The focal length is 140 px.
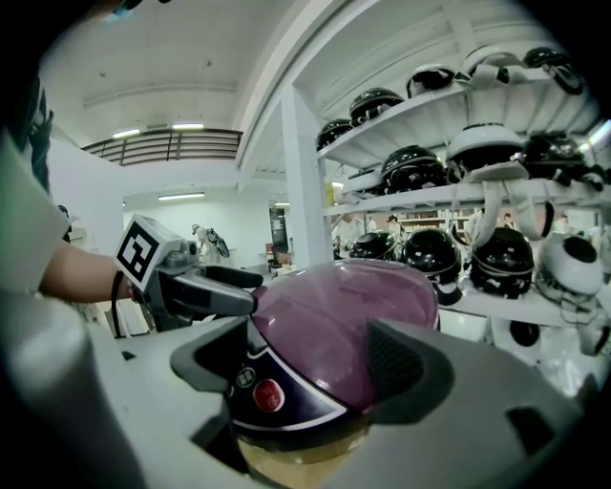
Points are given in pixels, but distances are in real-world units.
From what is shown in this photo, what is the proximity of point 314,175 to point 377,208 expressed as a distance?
544mm

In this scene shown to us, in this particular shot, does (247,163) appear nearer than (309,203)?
No

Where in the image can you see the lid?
[342,320]

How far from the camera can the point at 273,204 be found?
16.025 feet

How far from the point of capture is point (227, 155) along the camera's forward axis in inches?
108.82

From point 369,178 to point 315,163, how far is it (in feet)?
1.490

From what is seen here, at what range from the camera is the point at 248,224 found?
4304mm

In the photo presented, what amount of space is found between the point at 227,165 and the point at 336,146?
10.077 ft

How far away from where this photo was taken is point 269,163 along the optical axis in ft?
9.350

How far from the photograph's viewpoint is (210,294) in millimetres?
123

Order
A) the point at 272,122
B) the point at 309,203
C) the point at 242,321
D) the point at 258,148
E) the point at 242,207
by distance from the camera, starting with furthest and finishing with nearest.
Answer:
the point at 242,207, the point at 258,148, the point at 272,122, the point at 309,203, the point at 242,321

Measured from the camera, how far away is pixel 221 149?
2.664 meters

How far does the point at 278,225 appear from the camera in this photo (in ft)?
16.643

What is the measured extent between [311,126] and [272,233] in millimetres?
4217

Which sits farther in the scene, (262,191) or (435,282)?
(262,191)

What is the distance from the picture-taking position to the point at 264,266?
4.557 m

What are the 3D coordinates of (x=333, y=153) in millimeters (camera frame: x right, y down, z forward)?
(189, -642, 882)

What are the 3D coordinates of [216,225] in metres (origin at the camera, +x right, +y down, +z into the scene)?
(-2.644, -0.606, 3.817)
